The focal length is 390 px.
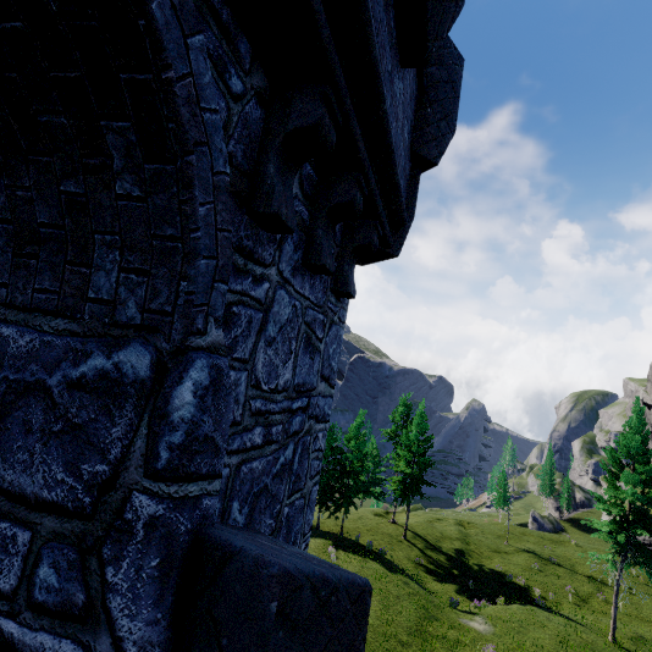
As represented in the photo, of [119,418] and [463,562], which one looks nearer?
[119,418]

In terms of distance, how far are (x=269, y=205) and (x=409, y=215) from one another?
11.3ft

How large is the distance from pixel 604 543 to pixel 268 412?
88.5 m

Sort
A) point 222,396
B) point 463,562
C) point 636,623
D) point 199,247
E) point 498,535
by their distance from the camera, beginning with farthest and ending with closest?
point 498,535 → point 463,562 → point 636,623 → point 222,396 → point 199,247

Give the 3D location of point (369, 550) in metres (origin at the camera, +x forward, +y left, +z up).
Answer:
(29.52, -3.33, -16.83)

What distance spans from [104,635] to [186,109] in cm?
223

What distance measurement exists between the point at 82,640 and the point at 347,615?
1.32m

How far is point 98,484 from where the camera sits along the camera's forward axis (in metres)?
1.86

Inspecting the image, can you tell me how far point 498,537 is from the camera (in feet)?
139

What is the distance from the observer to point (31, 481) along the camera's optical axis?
1957 mm

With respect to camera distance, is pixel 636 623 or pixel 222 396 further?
pixel 636 623

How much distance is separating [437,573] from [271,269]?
125 ft

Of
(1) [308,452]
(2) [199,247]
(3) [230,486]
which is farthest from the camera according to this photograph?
(1) [308,452]

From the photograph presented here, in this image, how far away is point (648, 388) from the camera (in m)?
72.6

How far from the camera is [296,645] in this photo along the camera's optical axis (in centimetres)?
183

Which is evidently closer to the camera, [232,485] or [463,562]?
[232,485]

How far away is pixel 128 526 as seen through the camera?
70.2 inches

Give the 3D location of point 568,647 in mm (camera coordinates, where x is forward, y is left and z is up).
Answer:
(21658, -13802, -18272)

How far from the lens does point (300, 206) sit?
10.2 ft

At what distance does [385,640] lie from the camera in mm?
19574

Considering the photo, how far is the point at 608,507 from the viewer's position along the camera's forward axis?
24.3 m

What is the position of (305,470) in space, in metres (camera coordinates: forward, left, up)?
(4.19, 0.20, -1.53)

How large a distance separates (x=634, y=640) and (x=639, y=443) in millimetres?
12804
